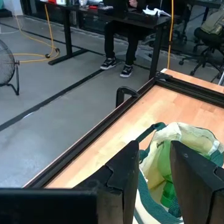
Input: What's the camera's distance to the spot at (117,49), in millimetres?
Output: 3463
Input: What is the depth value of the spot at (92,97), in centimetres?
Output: 230.9
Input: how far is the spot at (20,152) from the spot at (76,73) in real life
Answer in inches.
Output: 57.3
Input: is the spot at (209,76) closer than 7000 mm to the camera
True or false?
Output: true
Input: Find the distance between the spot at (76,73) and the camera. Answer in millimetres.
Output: 2804
